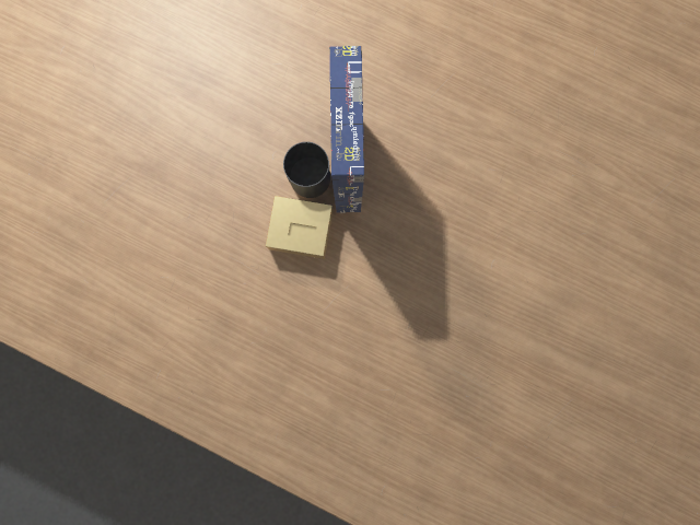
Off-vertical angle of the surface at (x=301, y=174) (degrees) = 90
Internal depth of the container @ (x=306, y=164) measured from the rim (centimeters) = 7.4
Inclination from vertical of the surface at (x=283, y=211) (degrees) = 90
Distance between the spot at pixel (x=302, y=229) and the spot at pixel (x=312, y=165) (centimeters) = 10.4
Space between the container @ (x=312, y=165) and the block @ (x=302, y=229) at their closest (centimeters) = 1.2
